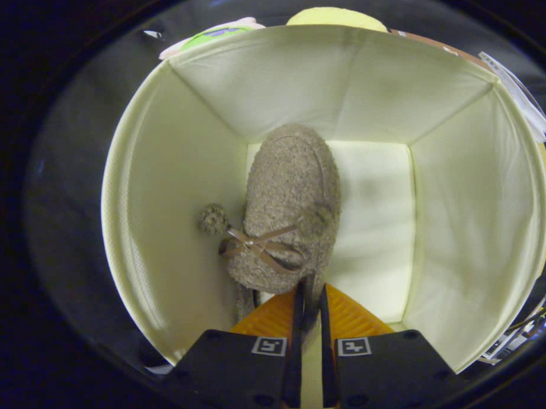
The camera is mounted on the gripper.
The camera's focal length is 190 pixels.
Check which of the point at x=189, y=145 and the point at x=228, y=179 is farther from the camera.
The point at x=228, y=179.
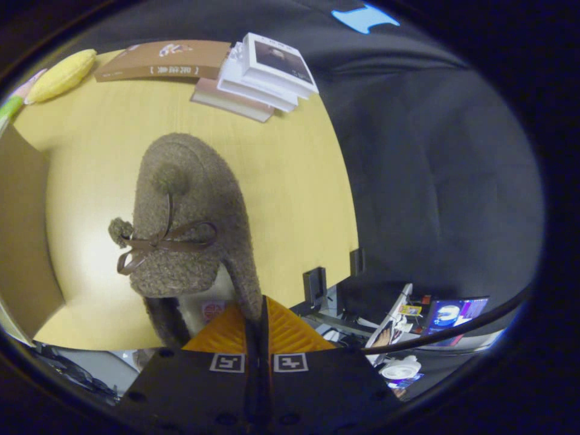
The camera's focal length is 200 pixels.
Check which of the yellow bench near x=292, y=181 and the point at x=118, y=138 is farther from the camera.
The yellow bench near x=292, y=181.
